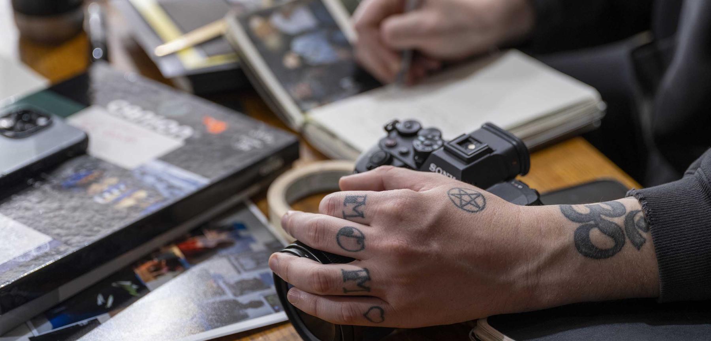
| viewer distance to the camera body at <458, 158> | 0.509 m |
